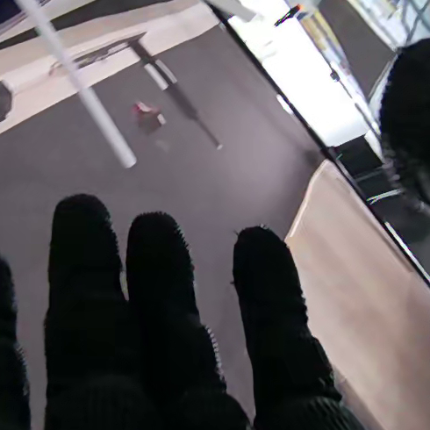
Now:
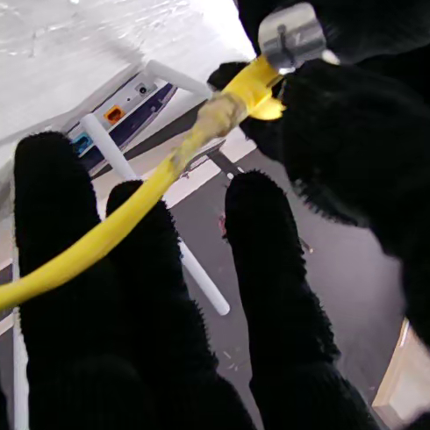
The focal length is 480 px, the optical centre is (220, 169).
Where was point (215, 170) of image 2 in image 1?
[134, 59]
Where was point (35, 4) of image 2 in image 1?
out of view
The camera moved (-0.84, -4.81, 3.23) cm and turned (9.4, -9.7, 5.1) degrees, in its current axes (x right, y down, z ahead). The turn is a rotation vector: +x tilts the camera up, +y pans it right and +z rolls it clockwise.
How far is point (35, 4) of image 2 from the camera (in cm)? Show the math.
Match in image 1: out of view, so can't triangulate
Estimated depth ≈ 23.5 cm
